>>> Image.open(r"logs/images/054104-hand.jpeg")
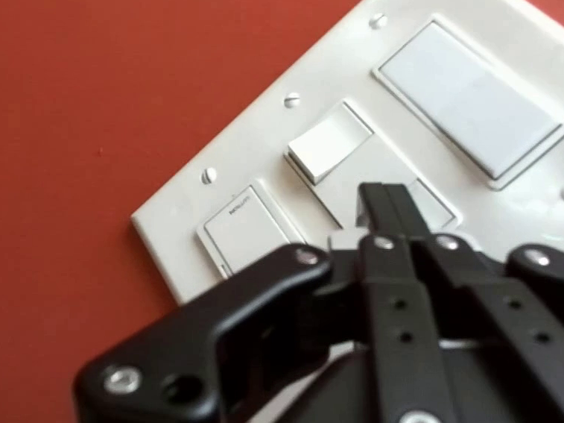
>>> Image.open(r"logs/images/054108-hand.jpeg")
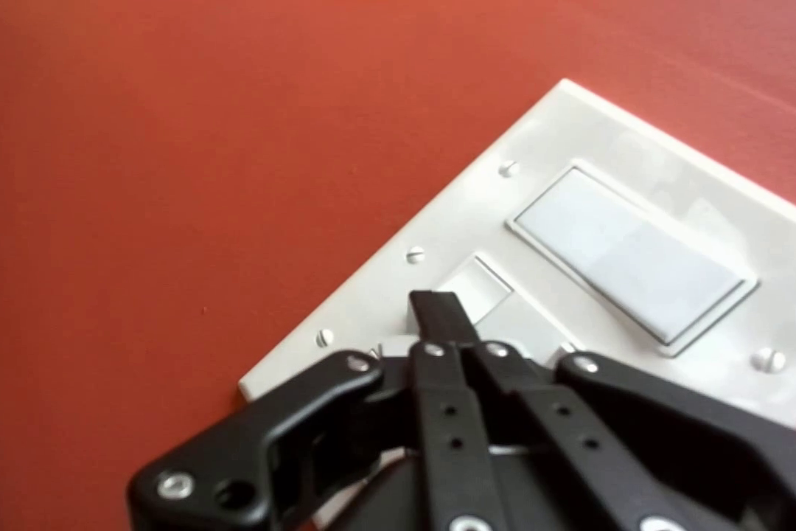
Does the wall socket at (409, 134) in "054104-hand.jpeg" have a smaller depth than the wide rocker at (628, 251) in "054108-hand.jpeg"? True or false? False
